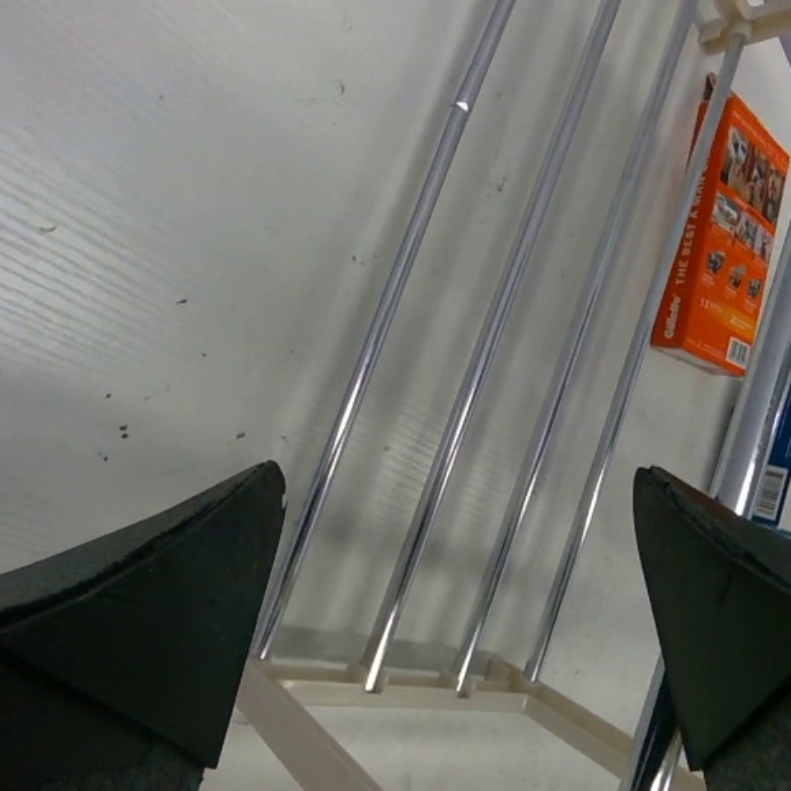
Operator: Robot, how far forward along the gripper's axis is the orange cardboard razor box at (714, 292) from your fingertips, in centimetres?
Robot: Estimated 25.8 cm.
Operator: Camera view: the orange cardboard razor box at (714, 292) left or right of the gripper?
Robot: For the orange cardboard razor box at (714, 292), it's right.
